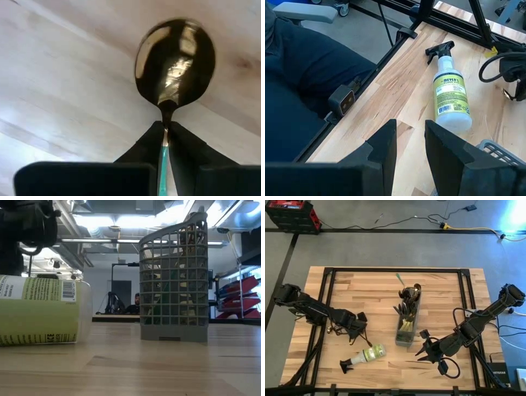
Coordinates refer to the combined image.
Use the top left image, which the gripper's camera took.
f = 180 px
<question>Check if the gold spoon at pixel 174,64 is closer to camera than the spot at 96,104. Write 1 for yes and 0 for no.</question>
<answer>1</answer>
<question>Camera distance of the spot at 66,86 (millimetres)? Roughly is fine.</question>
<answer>120 mm</answer>
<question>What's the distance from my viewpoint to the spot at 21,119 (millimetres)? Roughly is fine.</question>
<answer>142 mm</answer>
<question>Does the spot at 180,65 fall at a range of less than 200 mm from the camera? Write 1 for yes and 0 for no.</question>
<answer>1</answer>
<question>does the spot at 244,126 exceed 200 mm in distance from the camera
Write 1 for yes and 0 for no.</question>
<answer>0</answer>
